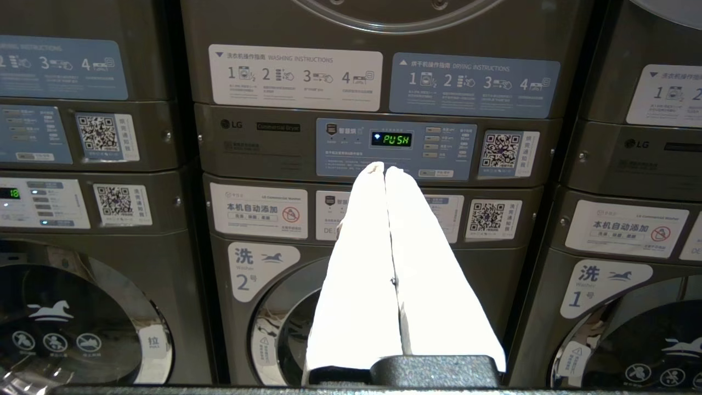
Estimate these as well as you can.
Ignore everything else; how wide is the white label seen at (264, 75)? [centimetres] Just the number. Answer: 9.4
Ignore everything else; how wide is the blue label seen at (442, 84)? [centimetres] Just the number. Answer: 9.4
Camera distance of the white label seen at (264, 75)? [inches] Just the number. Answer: 23.5
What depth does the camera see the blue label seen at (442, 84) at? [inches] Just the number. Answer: 23.6
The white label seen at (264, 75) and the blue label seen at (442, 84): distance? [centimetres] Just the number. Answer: 29.3
